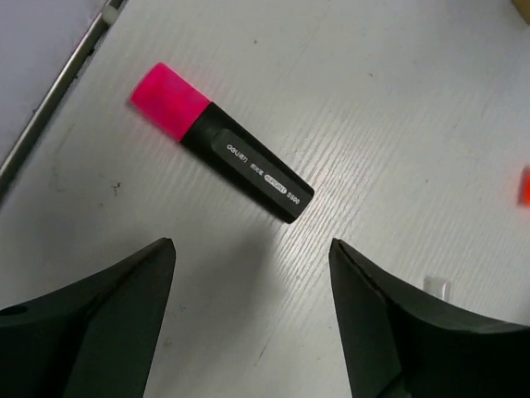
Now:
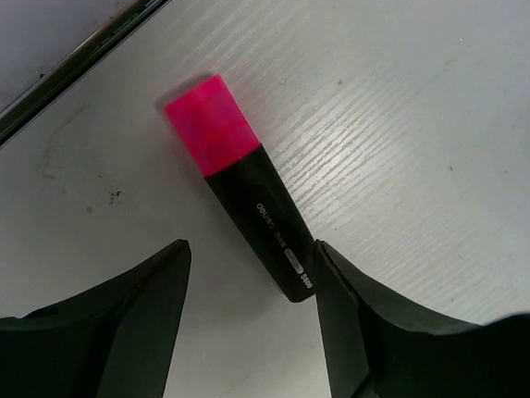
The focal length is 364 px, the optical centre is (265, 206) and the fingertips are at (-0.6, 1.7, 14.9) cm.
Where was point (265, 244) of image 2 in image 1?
[248, 182]
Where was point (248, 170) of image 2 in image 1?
[208, 125]
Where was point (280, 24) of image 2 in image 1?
[195, 17]
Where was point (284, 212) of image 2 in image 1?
[251, 147]
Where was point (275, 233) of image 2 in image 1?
[250, 165]
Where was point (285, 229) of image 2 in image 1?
[257, 160]
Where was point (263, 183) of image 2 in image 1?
[224, 129]
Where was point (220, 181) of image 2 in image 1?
[191, 140]
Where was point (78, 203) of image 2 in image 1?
[89, 203]
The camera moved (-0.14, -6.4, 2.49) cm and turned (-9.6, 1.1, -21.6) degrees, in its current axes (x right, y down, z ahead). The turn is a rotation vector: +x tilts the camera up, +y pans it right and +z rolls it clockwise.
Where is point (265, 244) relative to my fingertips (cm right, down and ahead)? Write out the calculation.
Match in image 1: (248, 182)
Lens distortion: small
Without the rotation = (248, 182) rotated by (9.6, -1.1, 21.6) degrees = (263, 115)
Shift in y = 115 - 244 = -129 px
Pixels from centre = 115 - 206 = -91 px
Depth = (focal length * move down - pixels from centre * move ahead) / shift = (364 * (-6.4) - (-91) * 2.49) / (-129) = (-2329.6 - (-226.59)) / (-129) = -2103.01 / (-129) = 16.3 cm
Right of the camera = (x - centre x) * depth / focal length = (265 - 265) * 16.3 / 364 = 0.0 cm
Down from the camera = (y - centre y) * depth / focal length = (244 - 206) * 16.3 / 364 = 1.7 cm
Offset = (right, down, depth) - fingertips = (0.0, 1.7, 16.3) - (-0.6, 1.7, 14.9) = (0.6, 0.0, 1.4) cm
Between the fingers? maybe
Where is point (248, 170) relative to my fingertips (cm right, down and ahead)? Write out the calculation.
Match in image 1: (208, 125)
Lens distortion: small
Without the rotation = (208, 125) rotated by (9.6, -1.1, 21.6) degrees = (245, 41)
Shift in y = 41 - 170 = -129 px
Pixels from centre = 41 - 206 = -165 px
Depth = (focal length * move down - pixels from centre * move ahead) / shift = (364 * (-6.4) - (-165) * 2.49) / (-129) = (-2329.6 - (-410.85)) / (-129) = -1918.75 / (-129) = 14.9 cm
Right of the camera = (x - centre x) * depth / focal length = (248 - 265) * 14.9 / 364 = -0.7 cm
Down from the camera = (y - centre y) * depth / focal length = (170 - 206) * 14.9 / 364 = -1.5 cm
Offset = (right, down, depth) - fingertips = (-0.7, -1.5, 14.9) - (-0.6, 1.7, 14.9) = (-0.1, -3.2, 0.0) cm
Between the fingers? no
